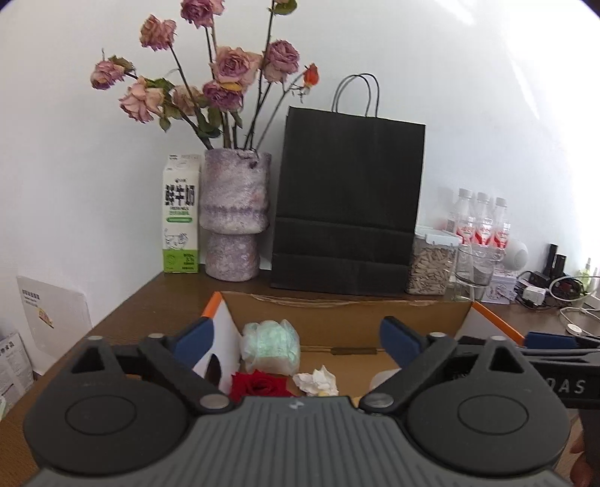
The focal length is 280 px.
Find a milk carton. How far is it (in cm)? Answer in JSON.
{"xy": [181, 214], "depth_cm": 49.6}
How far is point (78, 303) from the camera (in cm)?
65.5
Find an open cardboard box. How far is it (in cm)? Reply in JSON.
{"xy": [345, 315], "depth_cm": 31.0}
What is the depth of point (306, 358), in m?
0.305
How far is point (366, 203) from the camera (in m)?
0.474
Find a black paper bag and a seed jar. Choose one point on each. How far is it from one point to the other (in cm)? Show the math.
Black paper bag: pixel (347, 202), depth: about 47.6 cm
Seed jar: pixel (431, 264), depth: about 50.0 cm
Difference across the image: about 20.6 cm
Depth difference = 50.0 - 47.6 = 2.4 cm
Distance = sqrt(difference across the image^2 + depth difference^2) = sqrt(20.6^2 + 2.4^2) = 20.7 cm
